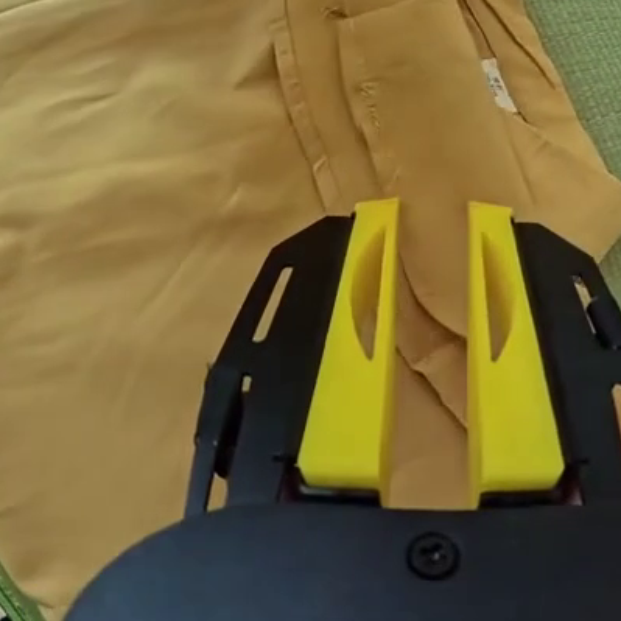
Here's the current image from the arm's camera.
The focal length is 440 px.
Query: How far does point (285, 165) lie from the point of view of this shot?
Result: ~7.7 in
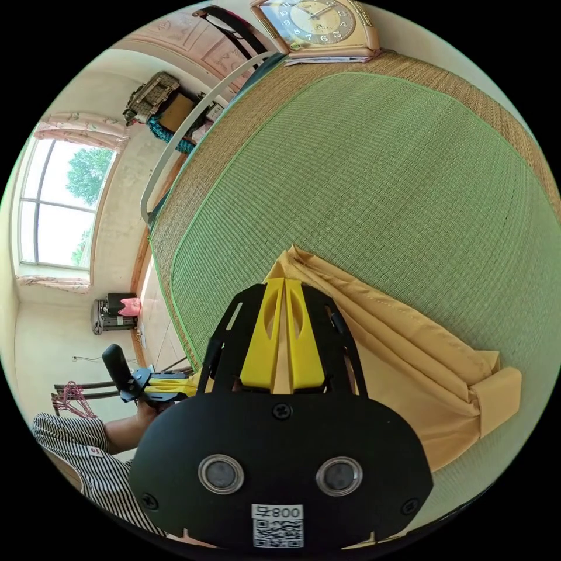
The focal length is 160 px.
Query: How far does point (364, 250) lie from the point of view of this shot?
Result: ~6.3 in
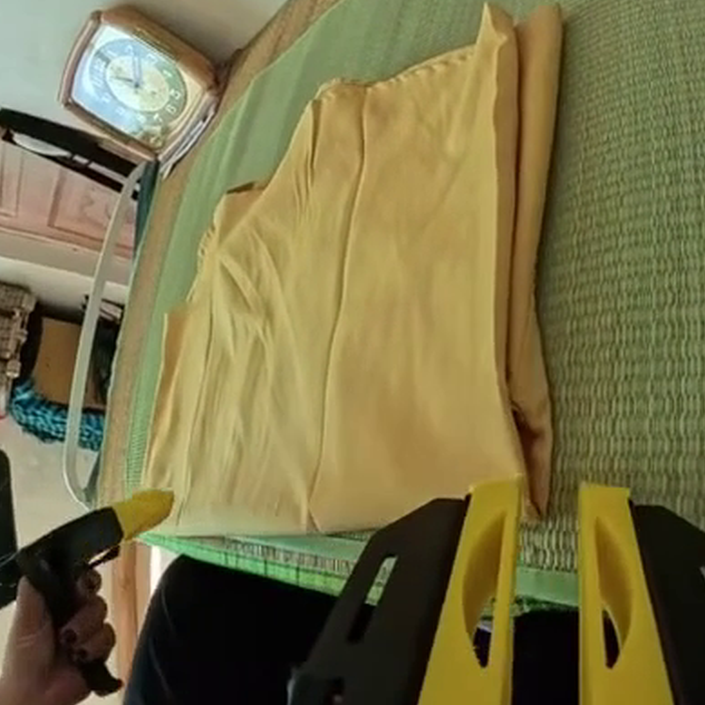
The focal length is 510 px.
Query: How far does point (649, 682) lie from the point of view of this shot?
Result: ~2.1 in
